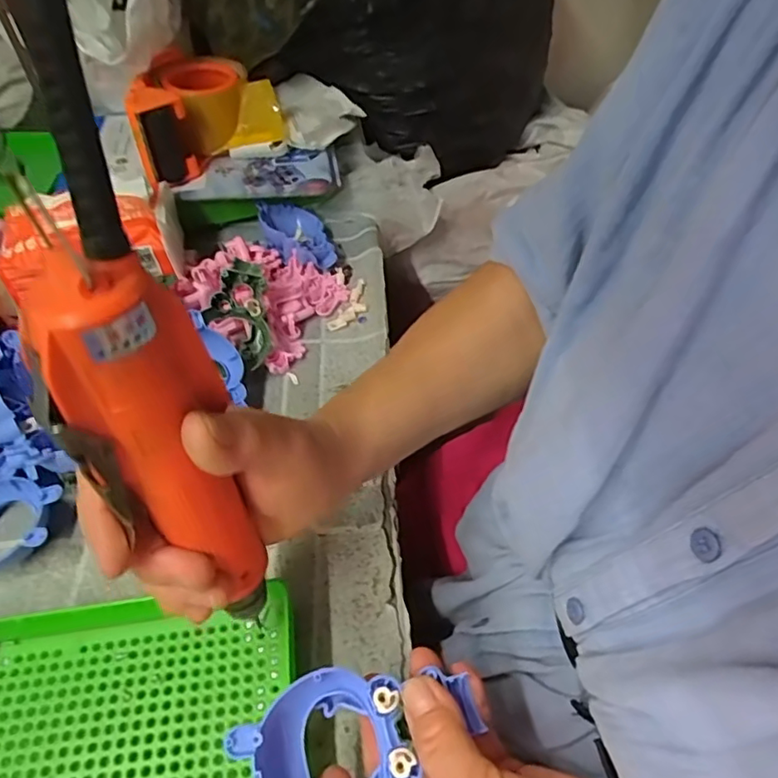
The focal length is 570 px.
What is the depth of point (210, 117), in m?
0.48
